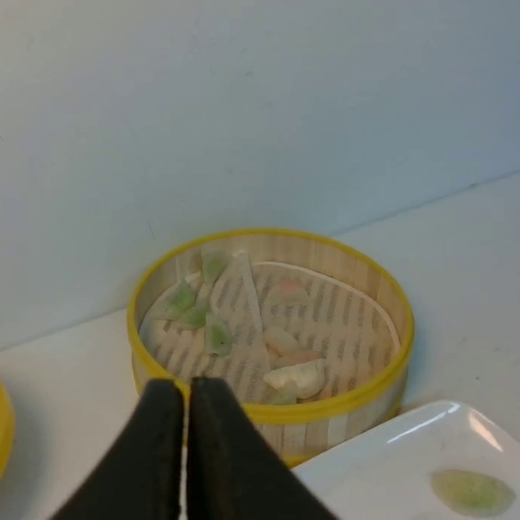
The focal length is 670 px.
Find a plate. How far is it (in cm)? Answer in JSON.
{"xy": [367, 477], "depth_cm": 54.5}
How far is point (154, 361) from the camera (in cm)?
56.9
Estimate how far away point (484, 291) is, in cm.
73.5
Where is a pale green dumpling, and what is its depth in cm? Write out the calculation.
Location: (218, 338)
Edges: (218, 317), (218, 355)
Apparent span = 355 - 317 = 38 px
Real span ≈ 3.8 cm
Distance = focal length · real span / apparent span = 670 · 3.8 / 38 = 67.0 cm
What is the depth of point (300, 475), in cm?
53.4
